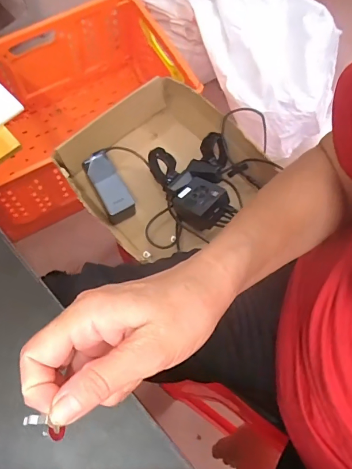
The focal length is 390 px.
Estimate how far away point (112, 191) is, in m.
0.745
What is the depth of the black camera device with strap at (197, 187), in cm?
74.5
